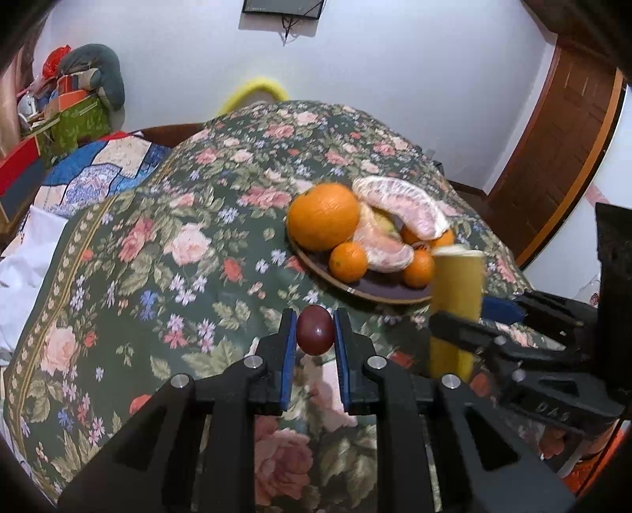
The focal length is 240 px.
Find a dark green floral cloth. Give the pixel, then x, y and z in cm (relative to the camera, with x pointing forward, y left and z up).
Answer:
(178, 257), at (18.4, 11.8, -0.2)

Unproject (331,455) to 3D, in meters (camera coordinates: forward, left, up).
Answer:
(0.111, -0.009, -0.124)

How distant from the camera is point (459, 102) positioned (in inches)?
50.07

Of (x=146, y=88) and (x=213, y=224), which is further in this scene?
(x=146, y=88)

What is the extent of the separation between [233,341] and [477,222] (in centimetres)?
43.2

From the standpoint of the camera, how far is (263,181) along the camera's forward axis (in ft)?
1.071

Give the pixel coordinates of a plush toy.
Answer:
(91,75)

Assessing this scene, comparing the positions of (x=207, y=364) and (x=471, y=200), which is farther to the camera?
(x=471, y=200)

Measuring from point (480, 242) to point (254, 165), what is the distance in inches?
15.15

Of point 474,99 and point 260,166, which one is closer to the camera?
point 260,166

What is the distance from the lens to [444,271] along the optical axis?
5.11 inches

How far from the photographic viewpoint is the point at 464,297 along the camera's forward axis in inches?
4.85

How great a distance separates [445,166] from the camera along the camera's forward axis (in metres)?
1.730

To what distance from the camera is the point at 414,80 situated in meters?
1.158

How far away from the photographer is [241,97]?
110.9 centimetres

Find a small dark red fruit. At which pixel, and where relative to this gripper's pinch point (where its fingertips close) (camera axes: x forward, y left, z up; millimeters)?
[315, 330], offset (-22, 0, 0)

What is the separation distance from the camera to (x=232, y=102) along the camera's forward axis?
44.23 inches

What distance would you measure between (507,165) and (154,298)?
250.4 cm

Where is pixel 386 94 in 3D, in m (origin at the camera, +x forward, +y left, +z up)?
(1.236, -0.434, 1.007)

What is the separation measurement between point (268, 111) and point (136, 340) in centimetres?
56.3

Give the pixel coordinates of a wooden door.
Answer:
(561, 130)

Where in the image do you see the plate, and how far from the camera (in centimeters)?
[379,290], 21.6 centimeters
